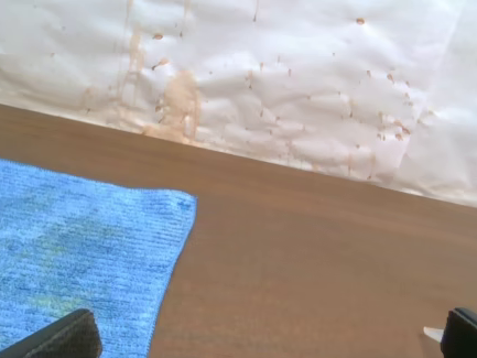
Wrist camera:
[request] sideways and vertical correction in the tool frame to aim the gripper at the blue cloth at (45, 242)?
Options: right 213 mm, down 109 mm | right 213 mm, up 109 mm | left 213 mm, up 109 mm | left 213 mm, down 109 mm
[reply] left 213 mm, down 109 mm
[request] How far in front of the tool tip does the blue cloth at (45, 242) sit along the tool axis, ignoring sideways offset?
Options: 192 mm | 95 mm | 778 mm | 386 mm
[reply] 192 mm
